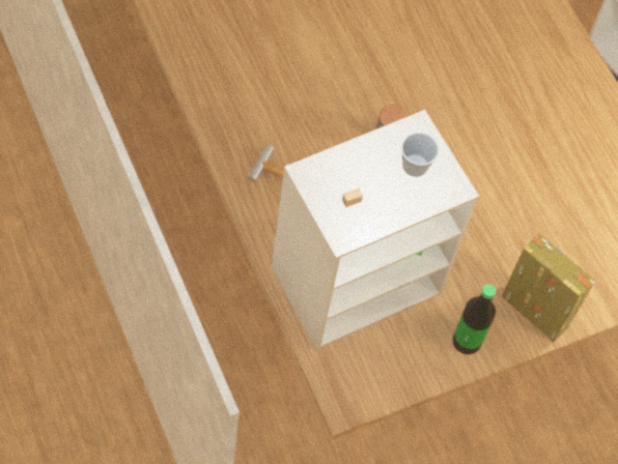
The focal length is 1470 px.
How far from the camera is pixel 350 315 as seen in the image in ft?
12.192

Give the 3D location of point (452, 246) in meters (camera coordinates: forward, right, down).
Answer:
(3.552, 0.346, 0.034)

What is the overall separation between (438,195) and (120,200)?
800mm

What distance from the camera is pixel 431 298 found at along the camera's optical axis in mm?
3767

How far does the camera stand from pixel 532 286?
11.921 ft

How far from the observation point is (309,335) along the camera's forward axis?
3687mm

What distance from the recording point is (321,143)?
395.8 centimetres

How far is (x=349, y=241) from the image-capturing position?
324.1 centimetres

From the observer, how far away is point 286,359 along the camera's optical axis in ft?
14.527

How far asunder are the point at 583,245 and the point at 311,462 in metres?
1.041

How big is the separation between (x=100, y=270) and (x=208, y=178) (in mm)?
485

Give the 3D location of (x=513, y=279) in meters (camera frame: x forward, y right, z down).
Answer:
(3.684, 0.512, 0.120)

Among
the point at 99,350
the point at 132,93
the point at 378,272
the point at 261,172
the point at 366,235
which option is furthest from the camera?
the point at 132,93

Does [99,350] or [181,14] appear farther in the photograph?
[99,350]

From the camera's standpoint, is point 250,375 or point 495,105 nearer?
point 495,105

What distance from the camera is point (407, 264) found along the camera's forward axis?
3.606 metres

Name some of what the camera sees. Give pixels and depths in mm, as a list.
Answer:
- cup (418, 154): 3350 mm
- bottle (475, 322): 3539 mm

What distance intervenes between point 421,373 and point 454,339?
12.1 centimetres
